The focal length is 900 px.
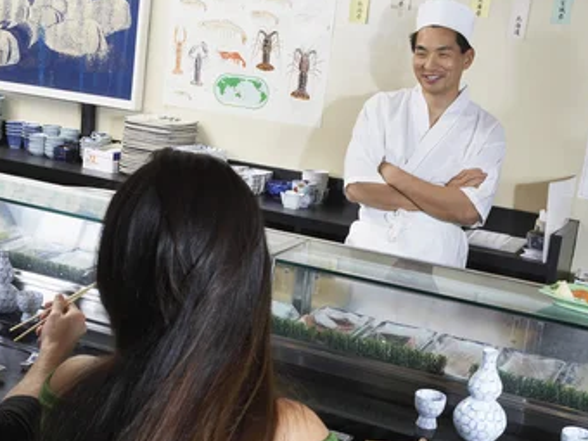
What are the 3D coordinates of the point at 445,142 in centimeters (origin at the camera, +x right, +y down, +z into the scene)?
(56, -29, 339)

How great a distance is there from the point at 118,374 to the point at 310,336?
972mm

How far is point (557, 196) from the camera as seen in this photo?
3.53 m

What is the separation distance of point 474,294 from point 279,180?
2.52 m

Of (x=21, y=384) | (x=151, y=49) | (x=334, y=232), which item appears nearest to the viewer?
(x=21, y=384)

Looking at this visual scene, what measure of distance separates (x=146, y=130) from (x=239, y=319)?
3.23 m

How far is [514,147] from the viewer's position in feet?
13.0

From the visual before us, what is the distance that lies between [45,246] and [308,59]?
2166 millimetres

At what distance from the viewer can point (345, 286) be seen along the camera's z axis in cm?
202

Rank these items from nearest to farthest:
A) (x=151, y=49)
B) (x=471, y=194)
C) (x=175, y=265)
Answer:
(x=175, y=265)
(x=471, y=194)
(x=151, y=49)

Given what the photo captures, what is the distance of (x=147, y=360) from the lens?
113 centimetres

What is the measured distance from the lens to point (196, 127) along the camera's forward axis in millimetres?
4514

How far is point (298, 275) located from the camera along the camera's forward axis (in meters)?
2.06

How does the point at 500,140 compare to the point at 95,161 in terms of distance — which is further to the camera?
the point at 95,161

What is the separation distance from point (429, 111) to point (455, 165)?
229 mm

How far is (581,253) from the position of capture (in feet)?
12.9

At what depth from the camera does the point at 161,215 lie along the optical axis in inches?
43.4

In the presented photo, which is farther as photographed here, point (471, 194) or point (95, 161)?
point (95, 161)

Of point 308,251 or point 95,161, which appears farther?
point 95,161

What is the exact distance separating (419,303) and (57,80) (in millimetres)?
3346

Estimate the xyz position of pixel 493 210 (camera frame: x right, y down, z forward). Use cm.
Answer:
(88, -4, 403)

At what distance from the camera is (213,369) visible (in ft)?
3.69

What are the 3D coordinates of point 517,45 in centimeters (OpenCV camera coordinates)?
(95, -74, 391)
